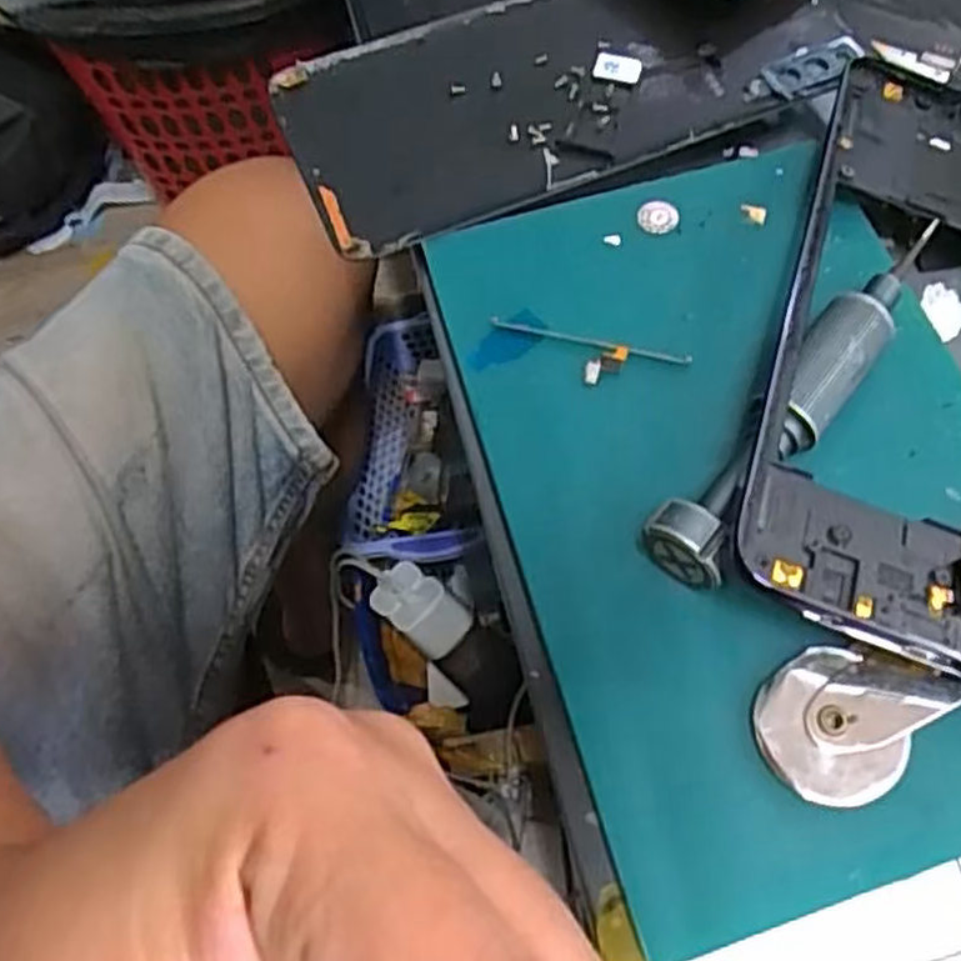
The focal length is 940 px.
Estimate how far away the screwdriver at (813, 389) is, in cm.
20.1
